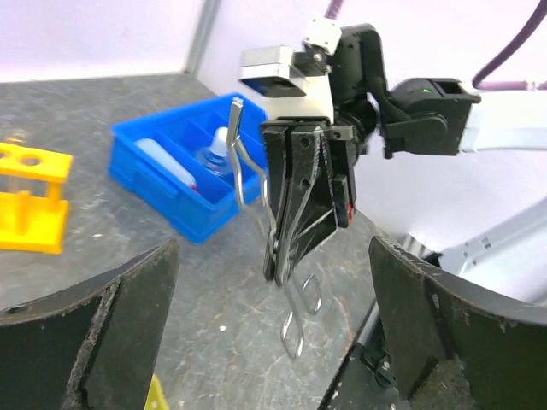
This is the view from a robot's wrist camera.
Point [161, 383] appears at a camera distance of 35 centimetres.
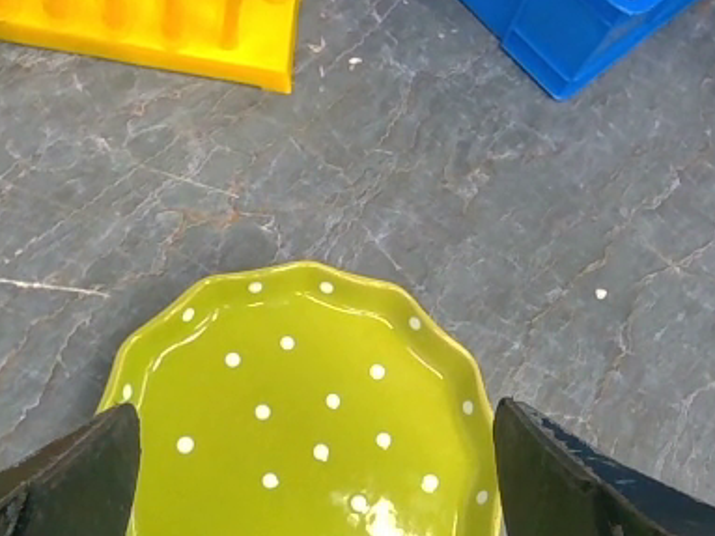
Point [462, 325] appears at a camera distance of 40 centimetres.
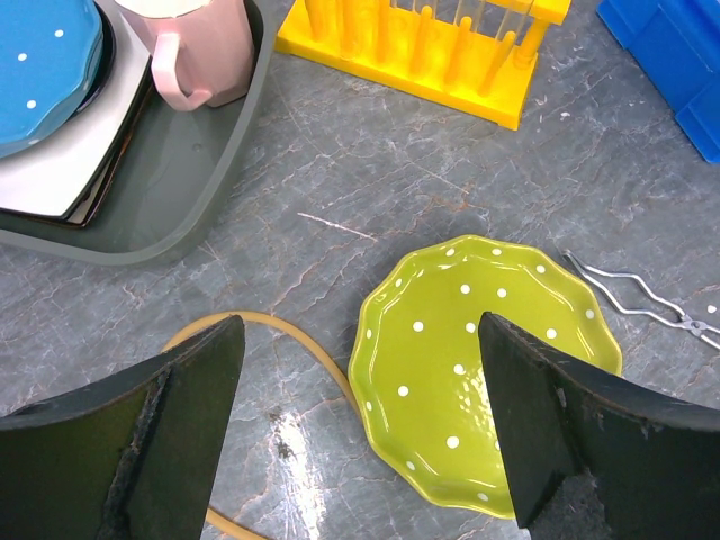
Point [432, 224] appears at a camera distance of 37 centimetres.
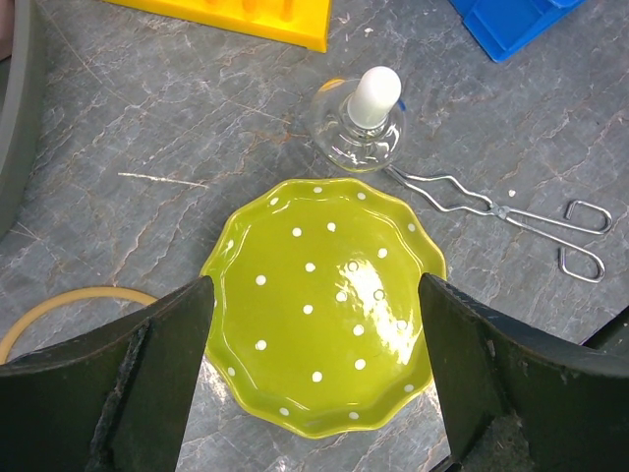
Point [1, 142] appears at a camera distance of 23 centimetres.
